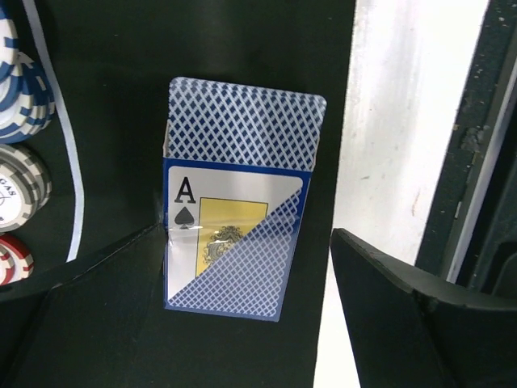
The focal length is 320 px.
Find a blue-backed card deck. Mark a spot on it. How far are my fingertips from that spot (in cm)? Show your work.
Where the fingertips would meet: at (246, 234), depth ≈ 14.9 cm
Blue-backed card deck: at (241, 145), depth ≈ 13.4 cm
Ahead = object depth - fingertip depth = 13.4 - 14.9 = -1.5 cm
Right of the fingertips ≈ -0.2 cm
Down from the fingertips ≈ -3.9 cm
Distance = √(ahead² + right² + down²) = √((-1.5)² + (-0.2)² + (-3.9)²) = 4.2 cm
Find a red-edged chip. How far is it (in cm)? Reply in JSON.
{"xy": [24, 263], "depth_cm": 17.1}
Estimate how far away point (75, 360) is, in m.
0.080
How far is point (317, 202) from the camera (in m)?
0.174
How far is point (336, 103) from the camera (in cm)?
14.9
